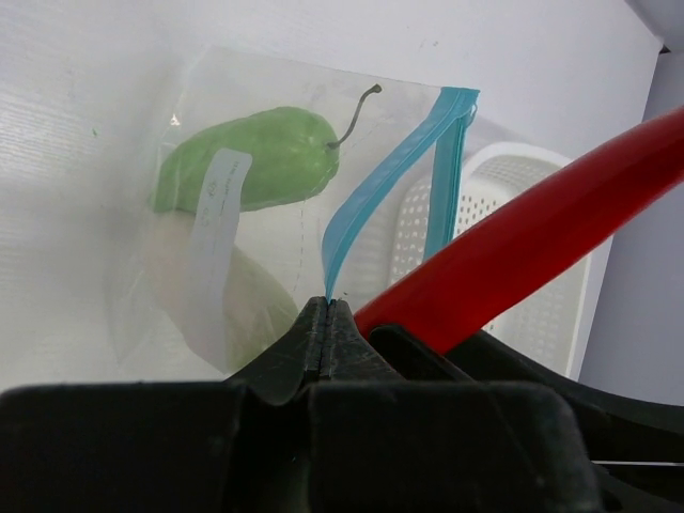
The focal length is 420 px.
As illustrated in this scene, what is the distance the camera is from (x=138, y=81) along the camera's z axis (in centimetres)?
26.4

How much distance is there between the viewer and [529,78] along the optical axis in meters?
0.47

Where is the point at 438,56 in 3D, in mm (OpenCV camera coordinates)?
(89, -197, 396)

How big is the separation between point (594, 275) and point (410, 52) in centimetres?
47.2

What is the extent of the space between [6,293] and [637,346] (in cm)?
78.2

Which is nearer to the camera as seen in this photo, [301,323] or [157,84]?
[301,323]

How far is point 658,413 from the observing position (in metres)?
0.16

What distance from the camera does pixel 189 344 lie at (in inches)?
12.22

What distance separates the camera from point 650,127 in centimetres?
10.6

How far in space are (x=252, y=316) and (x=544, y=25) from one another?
1.506 ft

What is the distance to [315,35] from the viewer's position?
1.068 ft

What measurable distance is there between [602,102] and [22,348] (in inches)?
27.16

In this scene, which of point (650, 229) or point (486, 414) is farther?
point (650, 229)

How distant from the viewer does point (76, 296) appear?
265 mm

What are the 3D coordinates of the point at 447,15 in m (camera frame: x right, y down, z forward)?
(0.097, -0.235, 0.394)

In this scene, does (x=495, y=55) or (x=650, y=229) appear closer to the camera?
(x=495, y=55)

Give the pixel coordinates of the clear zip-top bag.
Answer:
[235,203]

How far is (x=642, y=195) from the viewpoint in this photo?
0.10 metres
